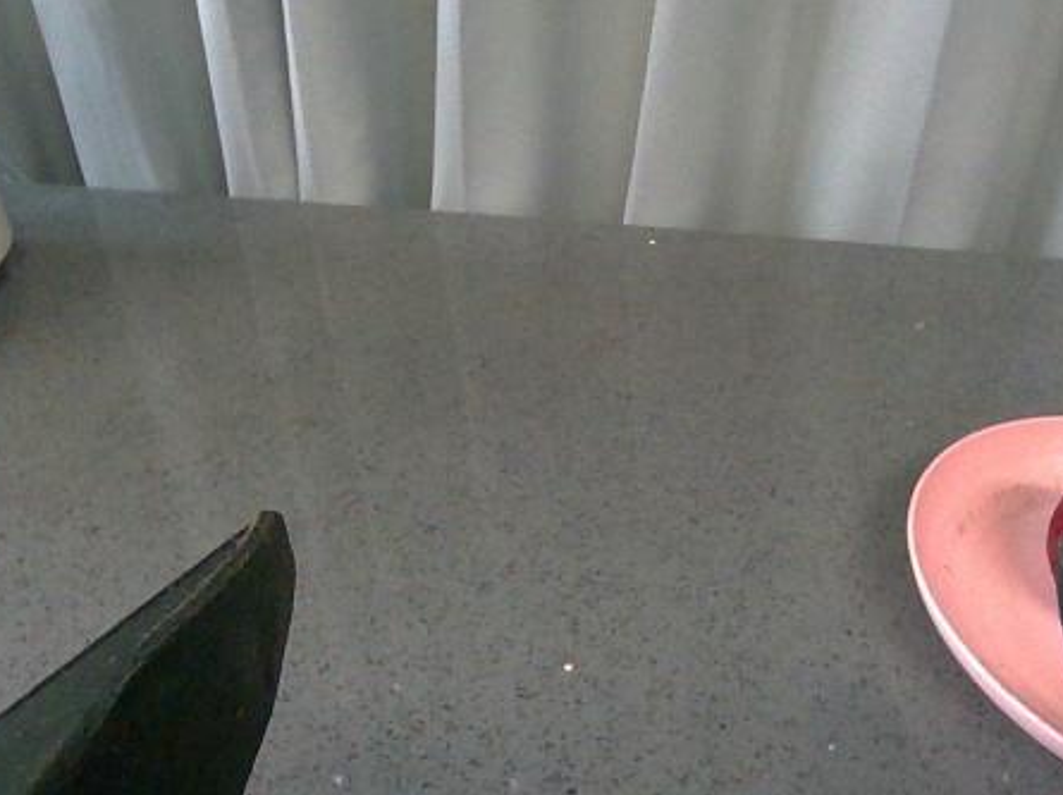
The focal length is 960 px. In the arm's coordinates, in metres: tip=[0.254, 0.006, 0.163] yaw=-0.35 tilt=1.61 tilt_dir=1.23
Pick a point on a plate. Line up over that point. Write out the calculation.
Plate: pixel (975, 567)
Going straight down, the gripper lands: below the image
Offset right in the image ≈ 0.175 m
Offset up in the image ≈ 0.255 m
Image right, in the arm's axes = (cos(yaw), sin(yaw)) = (cos(-0.35), sin(-0.35)) = (0.939, -0.343)
Image up, in the arm's axes = (-sin(yaw), cos(yaw)) = (0.343, 0.939)
Move = offset right · image right + offset up · image up = 0.175 · (0.939, -0.343) + 0.255 · (0.343, 0.939) = (0.252, 0.179) m
New position = tip + move = (0.254, 0.006) + (0.252, 0.179) = (0.506, 0.185) m
Distance to move = √(0.252² + 0.179²) = 0.309 m
Lined up before the move (within 0.02 m)? 0.309 ≥ 0.02, so no
